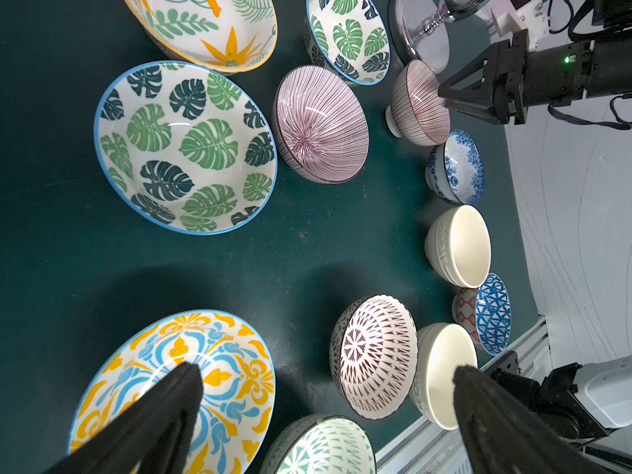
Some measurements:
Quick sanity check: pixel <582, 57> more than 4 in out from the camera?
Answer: yes
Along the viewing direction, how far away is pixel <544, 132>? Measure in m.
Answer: 0.595 m
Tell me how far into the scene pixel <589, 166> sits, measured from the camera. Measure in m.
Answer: 0.547 m
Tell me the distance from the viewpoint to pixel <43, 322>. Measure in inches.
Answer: 7.4 in
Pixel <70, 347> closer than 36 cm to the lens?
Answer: yes
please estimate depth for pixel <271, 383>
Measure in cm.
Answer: 20.9 cm
